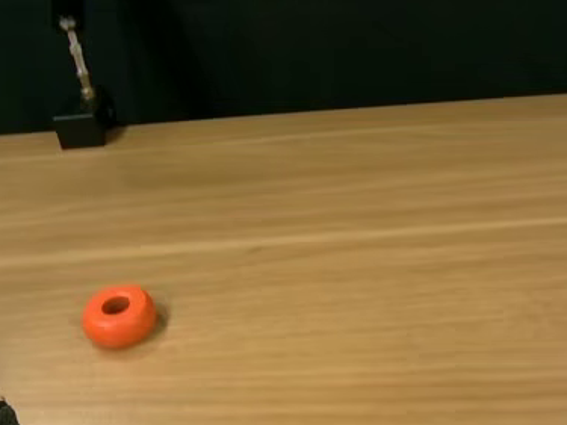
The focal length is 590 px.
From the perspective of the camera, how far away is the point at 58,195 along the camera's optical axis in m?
0.523

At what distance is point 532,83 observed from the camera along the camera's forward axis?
0.700 meters

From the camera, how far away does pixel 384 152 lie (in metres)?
0.539

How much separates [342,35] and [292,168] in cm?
24.4

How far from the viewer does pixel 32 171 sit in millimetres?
569

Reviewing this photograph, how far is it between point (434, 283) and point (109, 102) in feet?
1.376

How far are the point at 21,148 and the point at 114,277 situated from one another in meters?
0.275

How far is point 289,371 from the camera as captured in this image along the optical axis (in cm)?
32.8

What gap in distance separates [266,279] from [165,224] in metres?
0.112

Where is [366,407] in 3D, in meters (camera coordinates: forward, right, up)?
(0.302, 0.043, -0.101)

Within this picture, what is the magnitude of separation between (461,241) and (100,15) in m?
0.518

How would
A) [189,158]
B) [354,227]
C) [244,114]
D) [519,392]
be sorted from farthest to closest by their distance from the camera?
[244,114] > [189,158] > [354,227] > [519,392]

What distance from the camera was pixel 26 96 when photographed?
767mm

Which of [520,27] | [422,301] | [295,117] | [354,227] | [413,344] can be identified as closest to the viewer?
[413,344]

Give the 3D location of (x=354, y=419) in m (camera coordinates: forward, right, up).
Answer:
(0.296, 0.036, -0.106)

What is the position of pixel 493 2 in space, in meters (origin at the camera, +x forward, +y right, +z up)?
(0.658, 0.238, 0.238)

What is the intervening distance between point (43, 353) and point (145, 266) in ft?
0.303

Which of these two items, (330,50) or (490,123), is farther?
(330,50)

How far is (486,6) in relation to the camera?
0.662 m

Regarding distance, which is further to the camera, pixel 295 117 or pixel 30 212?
pixel 295 117

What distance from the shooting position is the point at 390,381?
31.5 centimetres

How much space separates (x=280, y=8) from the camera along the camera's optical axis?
683mm

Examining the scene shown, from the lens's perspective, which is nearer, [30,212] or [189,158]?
[30,212]
